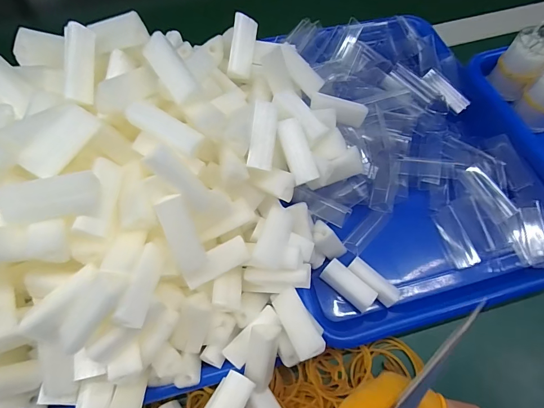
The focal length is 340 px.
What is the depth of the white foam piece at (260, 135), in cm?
22.7
